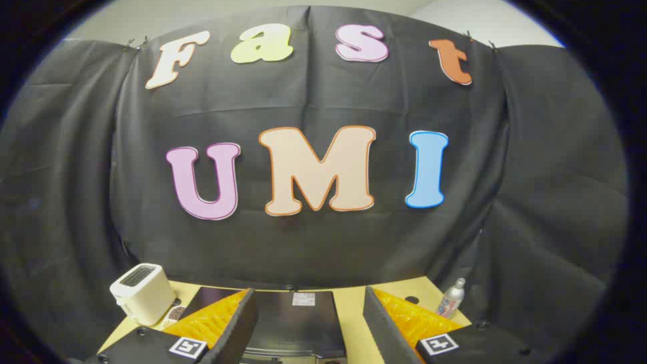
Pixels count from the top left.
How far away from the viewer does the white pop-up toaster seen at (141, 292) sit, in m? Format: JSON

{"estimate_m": 0.377}

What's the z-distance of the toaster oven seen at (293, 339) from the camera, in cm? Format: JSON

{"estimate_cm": 28.3}

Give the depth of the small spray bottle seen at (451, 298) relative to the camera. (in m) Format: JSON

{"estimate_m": 0.452}

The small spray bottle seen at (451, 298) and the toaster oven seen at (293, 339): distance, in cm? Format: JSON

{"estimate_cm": 45.5}

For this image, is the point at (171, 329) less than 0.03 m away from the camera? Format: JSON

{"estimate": false}

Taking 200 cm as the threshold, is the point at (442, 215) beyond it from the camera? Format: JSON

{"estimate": false}

